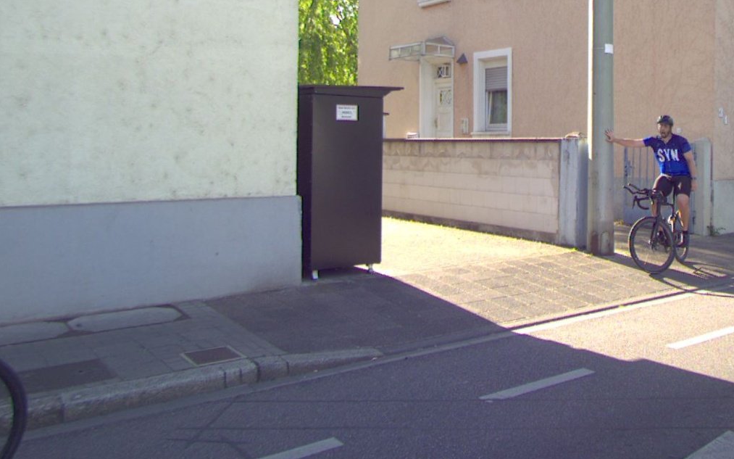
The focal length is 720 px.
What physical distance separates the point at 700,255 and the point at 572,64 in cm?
570

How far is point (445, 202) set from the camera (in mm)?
12150

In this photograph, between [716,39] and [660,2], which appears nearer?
[716,39]

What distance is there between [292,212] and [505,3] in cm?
1003

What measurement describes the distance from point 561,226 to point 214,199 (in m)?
5.04

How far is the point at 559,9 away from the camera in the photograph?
14.0 m

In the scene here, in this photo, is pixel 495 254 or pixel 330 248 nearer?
pixel 330 248

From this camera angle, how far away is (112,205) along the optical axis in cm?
650

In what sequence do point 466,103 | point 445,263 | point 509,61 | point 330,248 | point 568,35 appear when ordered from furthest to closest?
point 466,103, point 509,61, point 568,35, point 445,263, point 330,248

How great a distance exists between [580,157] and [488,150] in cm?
191

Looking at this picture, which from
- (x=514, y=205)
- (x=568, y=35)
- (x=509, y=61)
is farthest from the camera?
(x=509, y=61)

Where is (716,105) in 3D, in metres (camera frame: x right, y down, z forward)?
(5.83, -1.95, 11.24)

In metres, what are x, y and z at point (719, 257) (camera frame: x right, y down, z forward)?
(4.76, 0.41, 9.26)

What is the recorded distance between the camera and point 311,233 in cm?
766

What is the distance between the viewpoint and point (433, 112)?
18412 millimetres

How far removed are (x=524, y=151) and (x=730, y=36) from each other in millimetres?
4396

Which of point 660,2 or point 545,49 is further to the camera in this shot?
point 545,49

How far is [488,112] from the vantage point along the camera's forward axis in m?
16.6

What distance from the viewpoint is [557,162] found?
9.84 meters

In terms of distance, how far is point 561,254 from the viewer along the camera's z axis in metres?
9.03

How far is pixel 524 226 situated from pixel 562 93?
481 centimetres

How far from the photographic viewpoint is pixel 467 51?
16.6 meters

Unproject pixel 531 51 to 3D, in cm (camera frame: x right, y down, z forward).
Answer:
(350, -363, 1481)
